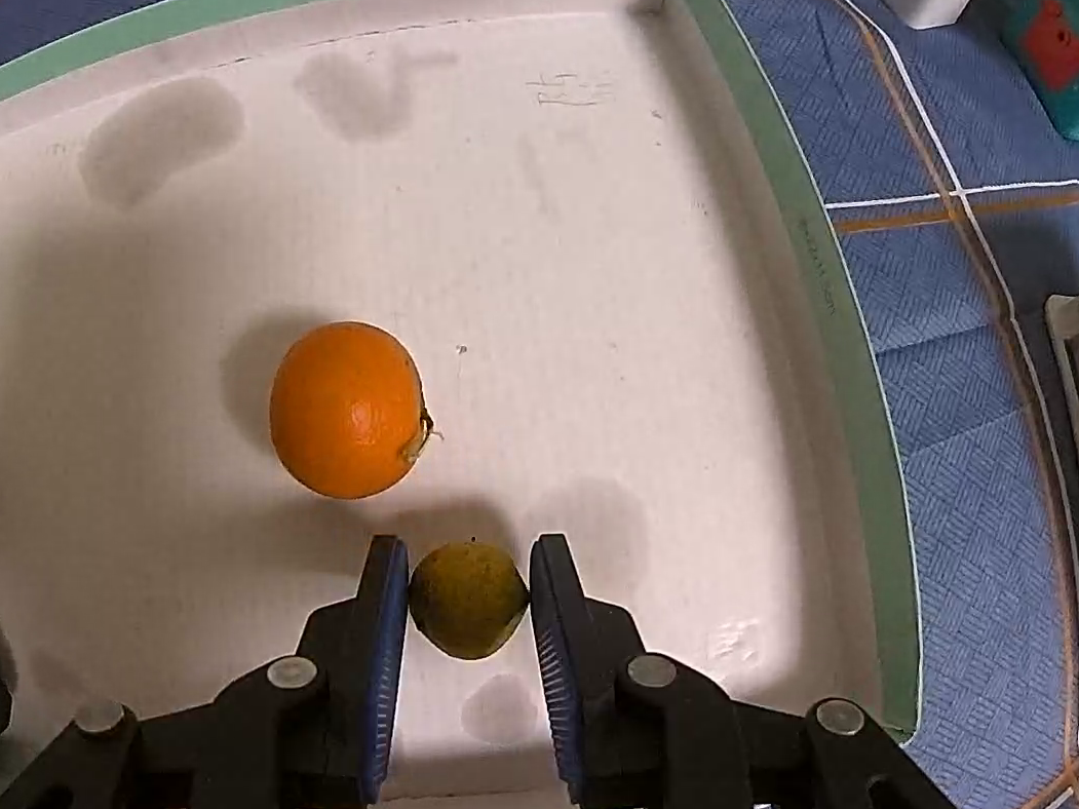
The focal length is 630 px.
The small yellow-brown round fruit seen at x=466, y=596 measures 0.02 m across.
The width of the orange seen at x=347, y=397 is 0.03 m.
The camera is separated from the small yellow-brown round fruit seen at x=466, y=596 by 0.11 m.
